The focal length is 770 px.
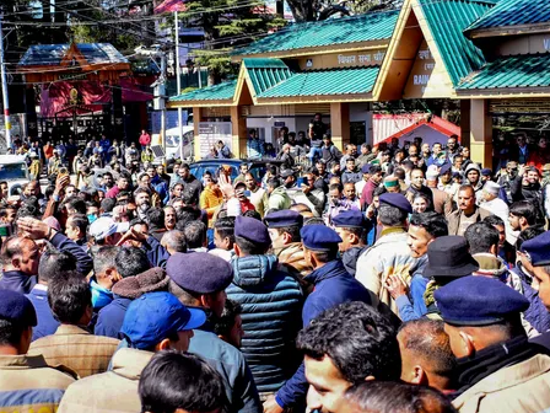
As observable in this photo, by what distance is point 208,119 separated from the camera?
1107 inches

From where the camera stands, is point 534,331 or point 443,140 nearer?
point 534,331

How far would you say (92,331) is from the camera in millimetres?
5170

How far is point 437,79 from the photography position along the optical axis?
19.5 metres

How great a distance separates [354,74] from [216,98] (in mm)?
5372

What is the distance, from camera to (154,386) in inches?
110

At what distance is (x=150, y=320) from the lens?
3520 mm

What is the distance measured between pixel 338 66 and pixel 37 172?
10.9 m

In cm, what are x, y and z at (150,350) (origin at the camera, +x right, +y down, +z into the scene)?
(-57, 66, 352)

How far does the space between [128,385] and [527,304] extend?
69.7 inches

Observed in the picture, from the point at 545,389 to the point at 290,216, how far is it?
3.18 metres

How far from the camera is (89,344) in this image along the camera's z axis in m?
4.55

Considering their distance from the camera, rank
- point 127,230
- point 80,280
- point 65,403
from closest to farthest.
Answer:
point 65,403, point 80,280, point 127,230

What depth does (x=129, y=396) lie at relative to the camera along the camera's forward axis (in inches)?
132

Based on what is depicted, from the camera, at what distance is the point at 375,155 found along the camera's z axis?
18552 mm

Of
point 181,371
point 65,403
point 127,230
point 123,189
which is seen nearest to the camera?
point 181,371

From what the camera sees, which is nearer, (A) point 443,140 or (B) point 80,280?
(B) point 80,280

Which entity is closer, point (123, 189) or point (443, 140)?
point (123, 189)

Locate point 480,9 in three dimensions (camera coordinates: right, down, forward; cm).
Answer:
(539, -517, 2035)

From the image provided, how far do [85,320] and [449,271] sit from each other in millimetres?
2265

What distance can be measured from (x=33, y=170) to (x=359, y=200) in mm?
17092

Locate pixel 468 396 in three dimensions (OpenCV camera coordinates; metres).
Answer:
(0.75, 0.74, 3.02)

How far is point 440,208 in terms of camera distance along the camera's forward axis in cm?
1070
